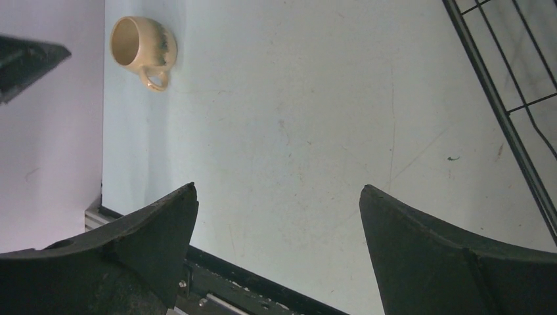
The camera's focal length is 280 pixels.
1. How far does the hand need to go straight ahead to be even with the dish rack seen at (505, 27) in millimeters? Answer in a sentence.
Depth-wise, along the approach, the dish rack seen at (505, 27) lies in front of the fingers by 215 mm.
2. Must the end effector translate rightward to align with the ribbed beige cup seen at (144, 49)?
No.
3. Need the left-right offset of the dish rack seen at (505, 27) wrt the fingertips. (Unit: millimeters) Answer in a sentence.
Centering the tool tip on the dish rack seen at (505, 27) calls for a sideways translation of 242 mm right.
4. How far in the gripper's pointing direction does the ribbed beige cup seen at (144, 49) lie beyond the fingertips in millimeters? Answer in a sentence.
The forward distance from the fingertips along the gripper's axis to the ribbed beige cup seen at (144, 49) is 355 mm.
